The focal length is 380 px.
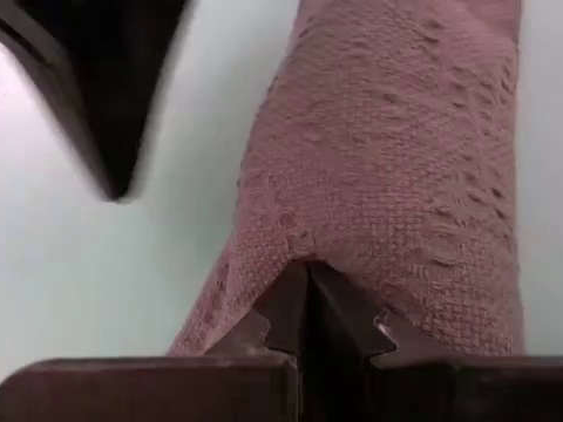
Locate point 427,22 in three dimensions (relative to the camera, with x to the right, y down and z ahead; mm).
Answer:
(44, -57, 117)

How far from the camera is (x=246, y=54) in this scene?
15.2 cm

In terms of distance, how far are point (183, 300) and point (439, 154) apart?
88 millimetres

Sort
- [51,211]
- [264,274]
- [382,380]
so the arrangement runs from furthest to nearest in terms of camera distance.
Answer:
[51,211]
[264,274]
[382,380]

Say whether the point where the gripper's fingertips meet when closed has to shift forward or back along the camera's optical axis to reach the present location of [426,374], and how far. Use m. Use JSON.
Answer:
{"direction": "back", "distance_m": 0.068}

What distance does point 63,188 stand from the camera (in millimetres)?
150

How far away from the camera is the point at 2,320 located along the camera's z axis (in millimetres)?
133

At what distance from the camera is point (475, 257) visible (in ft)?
0.318

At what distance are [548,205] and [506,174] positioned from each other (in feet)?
0.044

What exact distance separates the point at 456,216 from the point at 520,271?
2.2cm

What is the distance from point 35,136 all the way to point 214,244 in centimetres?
10.6

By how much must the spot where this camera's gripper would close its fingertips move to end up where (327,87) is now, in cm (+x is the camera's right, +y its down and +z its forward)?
(0.6, -5.6, 0.1)

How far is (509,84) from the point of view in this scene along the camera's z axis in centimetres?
11.9

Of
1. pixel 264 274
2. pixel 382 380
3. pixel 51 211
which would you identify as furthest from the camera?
pixel 51 211

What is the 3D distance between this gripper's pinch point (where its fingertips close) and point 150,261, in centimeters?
5.5

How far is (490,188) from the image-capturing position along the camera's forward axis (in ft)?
0.344

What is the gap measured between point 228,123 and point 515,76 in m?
0.096

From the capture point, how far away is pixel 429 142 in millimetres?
105

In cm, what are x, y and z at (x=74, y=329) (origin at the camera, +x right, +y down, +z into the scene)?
(-7.0, 4.0, 12.4)

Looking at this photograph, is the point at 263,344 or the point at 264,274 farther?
the point at 264,274

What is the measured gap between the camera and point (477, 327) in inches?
3.63

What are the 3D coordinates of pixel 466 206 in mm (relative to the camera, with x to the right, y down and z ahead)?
(49, -1, 101)

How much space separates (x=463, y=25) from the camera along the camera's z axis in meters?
0.120

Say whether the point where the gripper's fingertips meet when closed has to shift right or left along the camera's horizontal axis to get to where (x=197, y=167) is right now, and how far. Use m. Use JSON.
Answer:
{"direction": "left", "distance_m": 0.038}

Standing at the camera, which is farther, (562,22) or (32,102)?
(32,102)

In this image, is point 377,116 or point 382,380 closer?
point 382,380

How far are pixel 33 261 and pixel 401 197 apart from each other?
13.3cm
